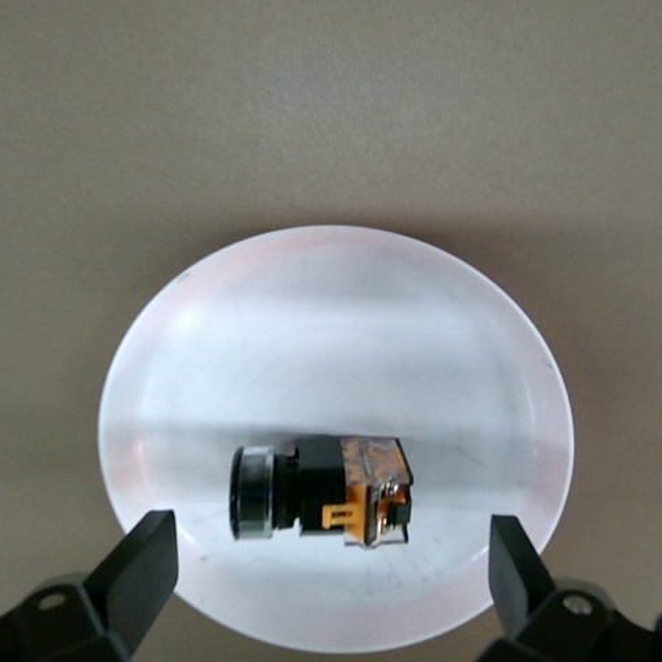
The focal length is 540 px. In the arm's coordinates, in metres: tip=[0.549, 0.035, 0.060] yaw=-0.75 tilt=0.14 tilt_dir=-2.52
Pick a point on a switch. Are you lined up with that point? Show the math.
Switch: at (322, 491)
Spot straight below the gripper: (344, 474)
Offset right in the image ~ -0.008 m
Offset up in the image ~ -0.005 m
Image right, in the arm's axes = (cos(yaw), sin(yaw)) = (cos(-0.75), sin(-0.75)) = (0.732, -0.682)
Image up, in the arm's axes = (-sin(yaw), cos(yaw)) = (0.682, 0.732)
Move = offset right * image right + offset up * image up = -0.008 * (0.732, -0.682) + (-0.005) * (0.682, 0.732) = (-0.009, 0.002) m
New position = tip + move = (0.549, 0.035) + (-0.009, 0.002) = (0.540, 0.037) m
Distance to move = sqrt((-0.009)**2 + 0.002**2) = 0.009 m
Lined up (within 0.02 m)? 0.009 < 0.02, so yes
